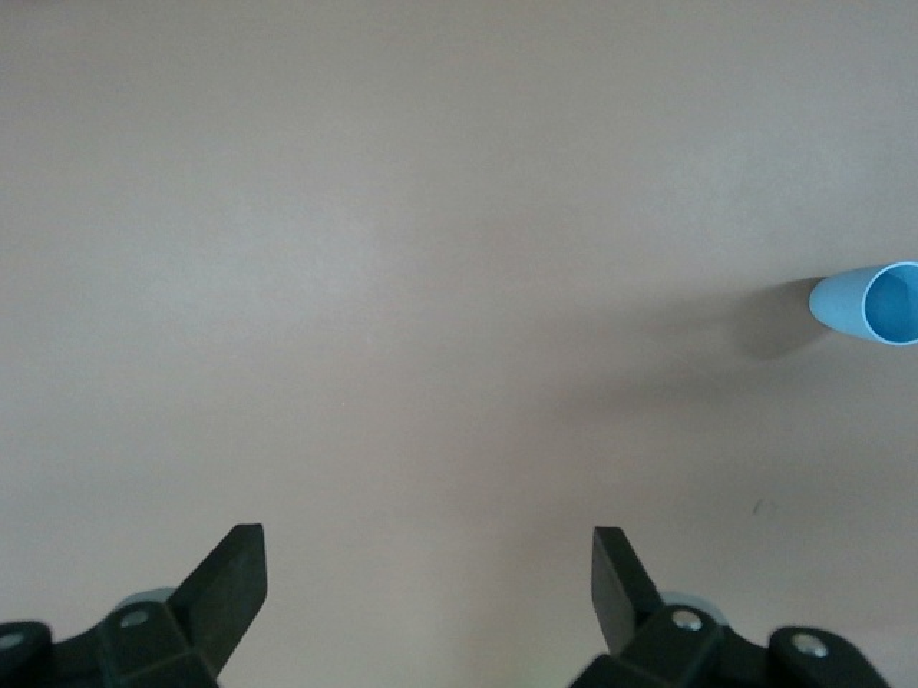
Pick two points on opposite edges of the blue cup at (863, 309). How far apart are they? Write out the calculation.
Physical span ≈ 6.7 cm
Endpoints: (863, 268), (863, 337)
Apparent span = 337 - 268 = 69 px
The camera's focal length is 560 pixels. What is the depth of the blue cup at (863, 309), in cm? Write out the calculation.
Distance = focal length * physical span / apparent span = 560 * 6.7 / 69 = 54.4 cm
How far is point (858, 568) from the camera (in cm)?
64.9
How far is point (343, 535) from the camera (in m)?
0.656
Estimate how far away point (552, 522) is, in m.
0.649
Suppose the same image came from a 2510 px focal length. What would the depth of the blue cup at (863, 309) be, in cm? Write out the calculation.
Distance = focal length * physical span / apparent span = 2510 * 6.7 / 69 = 243.7 cm
